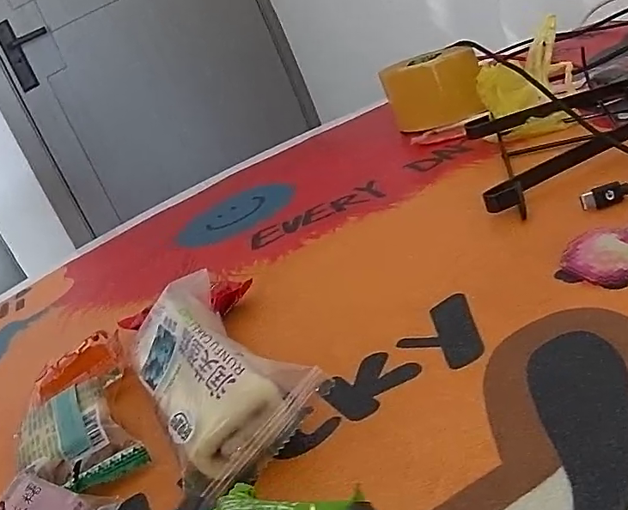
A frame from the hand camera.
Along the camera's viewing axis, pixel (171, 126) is 193.5cm out.
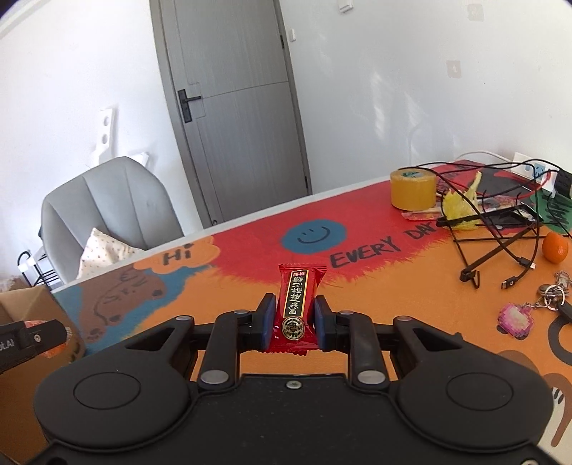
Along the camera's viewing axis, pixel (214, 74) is 146.3cm out.
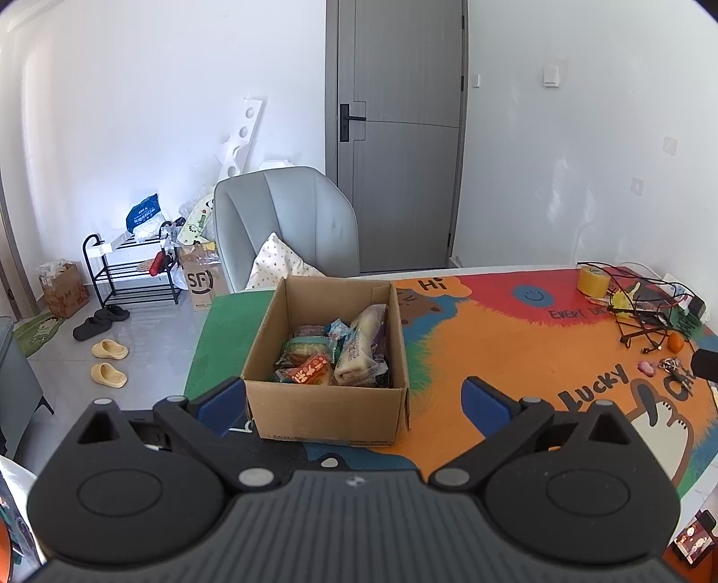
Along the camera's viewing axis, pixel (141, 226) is 167.3cm out.
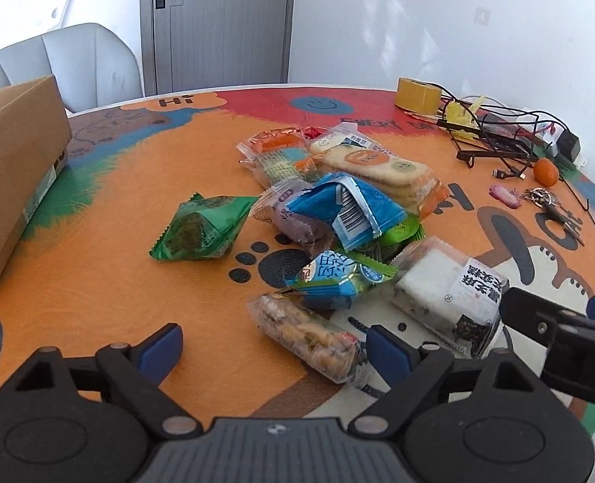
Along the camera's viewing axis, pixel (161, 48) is 147.4cm out.
